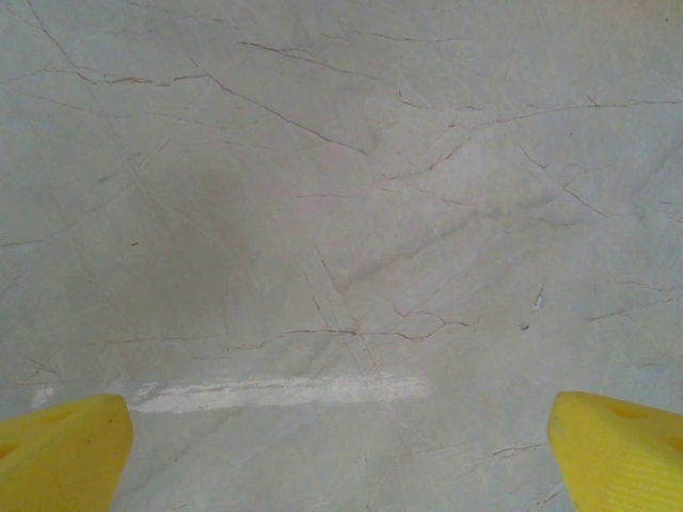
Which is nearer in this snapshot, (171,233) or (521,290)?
(171,233)

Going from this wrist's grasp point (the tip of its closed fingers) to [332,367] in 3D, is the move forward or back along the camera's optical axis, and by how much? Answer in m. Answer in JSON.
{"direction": "forward", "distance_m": 0.067}

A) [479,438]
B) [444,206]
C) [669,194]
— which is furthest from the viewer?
[669,194]

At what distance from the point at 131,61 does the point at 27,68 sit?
28 millimetres

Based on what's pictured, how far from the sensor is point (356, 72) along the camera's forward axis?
0.487ft

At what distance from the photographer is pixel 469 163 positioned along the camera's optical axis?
16.8cm

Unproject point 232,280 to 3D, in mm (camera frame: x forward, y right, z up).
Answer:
(143, -35, -8)

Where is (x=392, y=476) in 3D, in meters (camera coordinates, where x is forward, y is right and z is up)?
(0.175, 0.024, -0.092)

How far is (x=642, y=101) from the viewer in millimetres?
195

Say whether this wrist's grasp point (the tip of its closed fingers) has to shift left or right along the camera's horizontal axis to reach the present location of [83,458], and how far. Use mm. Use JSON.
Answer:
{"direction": "left", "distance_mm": 48}

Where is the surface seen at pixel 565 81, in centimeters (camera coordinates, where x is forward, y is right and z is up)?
(17.8, 9.9, 7.6)

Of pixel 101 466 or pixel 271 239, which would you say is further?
pixel 271 239

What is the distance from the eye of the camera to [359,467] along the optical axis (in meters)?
0.169

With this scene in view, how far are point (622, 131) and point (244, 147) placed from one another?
173mm

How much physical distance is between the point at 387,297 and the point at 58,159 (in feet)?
0.390

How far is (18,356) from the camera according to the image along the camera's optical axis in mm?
125

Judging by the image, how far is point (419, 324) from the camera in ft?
0.557

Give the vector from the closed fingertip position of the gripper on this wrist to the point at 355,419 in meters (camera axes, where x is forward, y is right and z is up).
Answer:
(0.073, 0.007, -0.029)

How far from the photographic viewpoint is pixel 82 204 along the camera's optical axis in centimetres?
12.6

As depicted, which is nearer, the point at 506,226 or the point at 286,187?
the point at 286,187

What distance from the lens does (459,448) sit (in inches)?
7.26

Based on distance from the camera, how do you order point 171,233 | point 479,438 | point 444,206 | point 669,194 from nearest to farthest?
1. point 171,233
2. point 444,206
3. point 479,438
4. point 669,194

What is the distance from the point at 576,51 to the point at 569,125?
1.22 inches

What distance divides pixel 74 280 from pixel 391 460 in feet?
0.450

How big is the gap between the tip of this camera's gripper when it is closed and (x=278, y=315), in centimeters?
6.3

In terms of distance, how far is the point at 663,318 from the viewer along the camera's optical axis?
0.218m

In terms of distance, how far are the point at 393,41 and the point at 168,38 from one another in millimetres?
77
